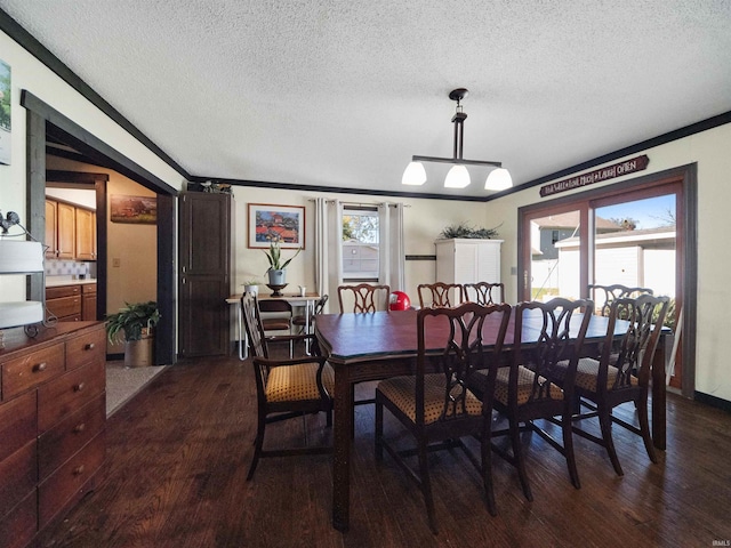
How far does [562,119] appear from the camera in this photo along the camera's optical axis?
104 inches

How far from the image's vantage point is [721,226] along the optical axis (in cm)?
262

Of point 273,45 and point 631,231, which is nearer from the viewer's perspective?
point 273,45

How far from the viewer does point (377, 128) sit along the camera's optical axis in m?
2.83

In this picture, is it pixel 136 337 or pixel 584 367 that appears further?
pixel 136 337

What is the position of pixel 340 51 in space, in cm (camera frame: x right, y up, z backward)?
(-14, 127, -181)

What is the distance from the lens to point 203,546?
52.3 inches

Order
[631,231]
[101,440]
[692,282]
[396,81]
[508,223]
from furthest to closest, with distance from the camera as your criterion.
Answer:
1. [508,223]
2. [631,231]
3. [692,282]
4. [396,81]
5. [101,440]

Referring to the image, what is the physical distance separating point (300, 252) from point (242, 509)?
3.55 m

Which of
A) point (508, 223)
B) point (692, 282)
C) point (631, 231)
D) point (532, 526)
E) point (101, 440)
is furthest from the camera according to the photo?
point (508, 223)

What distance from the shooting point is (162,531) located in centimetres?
140

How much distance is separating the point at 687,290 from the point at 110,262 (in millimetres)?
6010

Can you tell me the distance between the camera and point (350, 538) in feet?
4.51

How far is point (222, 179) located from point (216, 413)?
3143 mm

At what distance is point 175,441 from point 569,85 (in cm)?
356

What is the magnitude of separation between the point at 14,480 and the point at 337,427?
122 cm

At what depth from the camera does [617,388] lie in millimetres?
1897

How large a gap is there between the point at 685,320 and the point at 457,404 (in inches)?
109

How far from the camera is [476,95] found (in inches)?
89.0

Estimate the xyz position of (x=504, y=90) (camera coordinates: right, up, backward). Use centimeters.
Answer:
(97, 128, -220)

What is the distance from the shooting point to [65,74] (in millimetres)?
1948

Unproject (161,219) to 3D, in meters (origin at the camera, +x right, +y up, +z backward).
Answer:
(-2.36, 0.63, -3.65)

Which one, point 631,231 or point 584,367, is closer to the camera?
point 584,367
